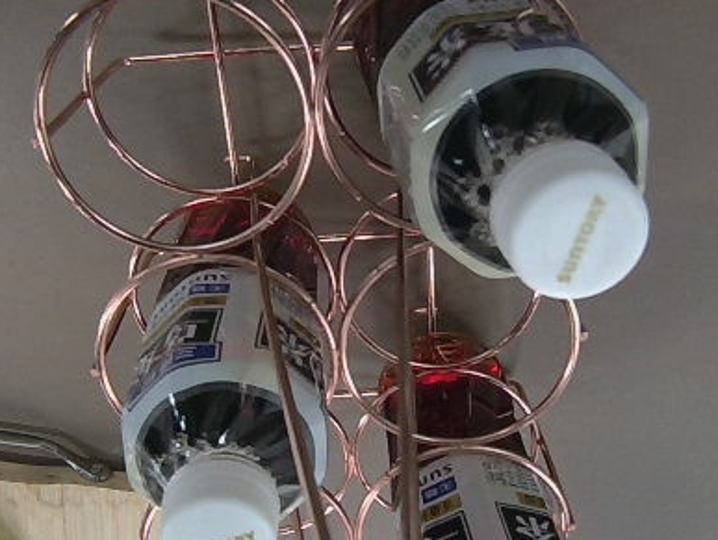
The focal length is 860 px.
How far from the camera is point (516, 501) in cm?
32.6

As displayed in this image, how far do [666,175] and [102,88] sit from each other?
0.838 ft

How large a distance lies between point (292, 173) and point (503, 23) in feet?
0.58

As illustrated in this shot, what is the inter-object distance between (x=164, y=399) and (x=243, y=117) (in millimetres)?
180

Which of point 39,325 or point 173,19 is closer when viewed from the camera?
point 173,19

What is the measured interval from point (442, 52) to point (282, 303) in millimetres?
105

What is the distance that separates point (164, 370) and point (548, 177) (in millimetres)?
131

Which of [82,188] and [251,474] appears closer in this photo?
[251,474]

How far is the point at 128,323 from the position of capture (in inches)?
17.35

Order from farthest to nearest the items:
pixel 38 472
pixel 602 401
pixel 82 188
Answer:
pixel 38 472, pixel 602 401, pixel 82 188

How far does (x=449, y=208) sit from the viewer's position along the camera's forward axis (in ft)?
0.73

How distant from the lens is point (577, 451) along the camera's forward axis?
460 mm

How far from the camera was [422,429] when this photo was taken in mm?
386

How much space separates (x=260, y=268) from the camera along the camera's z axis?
315mm

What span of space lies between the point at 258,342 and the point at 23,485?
0.915 ft

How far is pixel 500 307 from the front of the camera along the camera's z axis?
0.42m

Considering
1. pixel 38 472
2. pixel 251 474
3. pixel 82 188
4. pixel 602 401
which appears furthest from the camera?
pixel 38 472

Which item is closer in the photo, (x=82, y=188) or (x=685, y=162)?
(x=685, y=162)

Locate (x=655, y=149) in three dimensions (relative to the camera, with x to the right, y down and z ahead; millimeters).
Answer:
(132, -53, 386)

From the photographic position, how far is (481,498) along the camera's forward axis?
327 mm

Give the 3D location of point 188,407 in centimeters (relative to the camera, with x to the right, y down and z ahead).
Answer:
(-4.8, 3.9, 24.1)

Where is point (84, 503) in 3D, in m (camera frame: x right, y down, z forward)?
(-0.154, 0.131, 0.479)

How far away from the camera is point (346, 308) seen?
0.42 m
